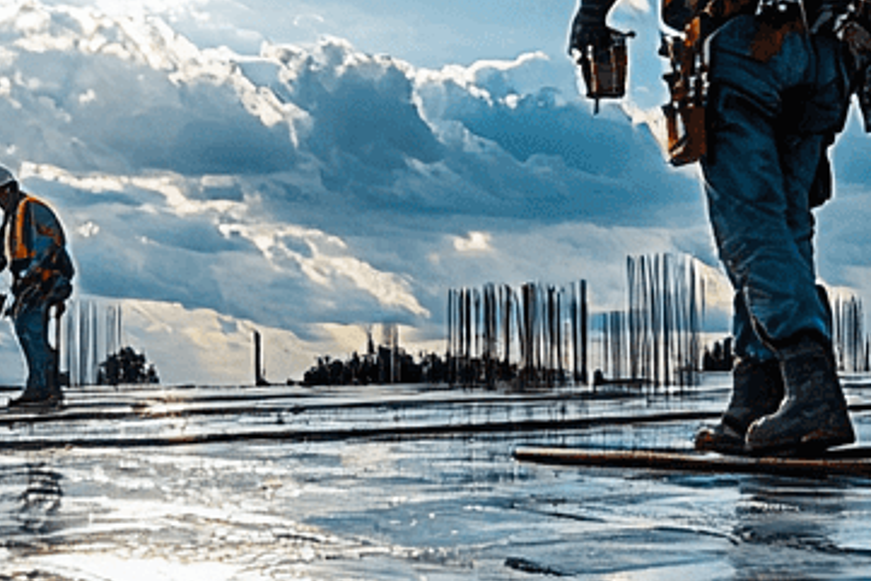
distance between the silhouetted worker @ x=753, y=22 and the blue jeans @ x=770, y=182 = 40 centimetres
